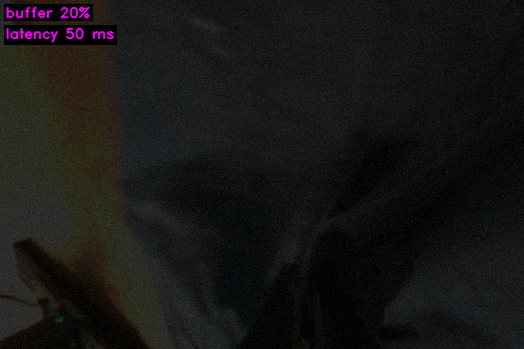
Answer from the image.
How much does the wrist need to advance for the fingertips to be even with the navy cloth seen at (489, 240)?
about 5.4 cm

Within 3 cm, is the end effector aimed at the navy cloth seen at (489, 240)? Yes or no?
no

